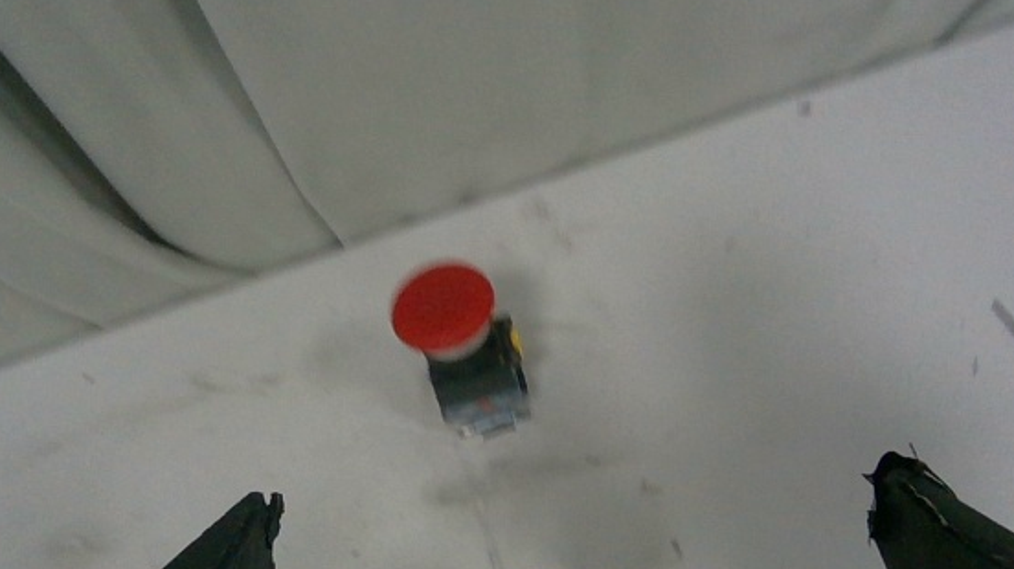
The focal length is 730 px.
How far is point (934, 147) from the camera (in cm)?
33.8
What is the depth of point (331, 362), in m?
0.355
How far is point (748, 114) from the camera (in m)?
0.376
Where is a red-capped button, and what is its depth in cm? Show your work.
Location: (443, 305)
Endpoints: (394, 308), (493, 308)
Span in the image = 493 - 394 = 99 px
Real span: about 3.6 cm
Distance = focal length * real span / span in the image = 730 * 3.6 / 99 = 26.5 cm
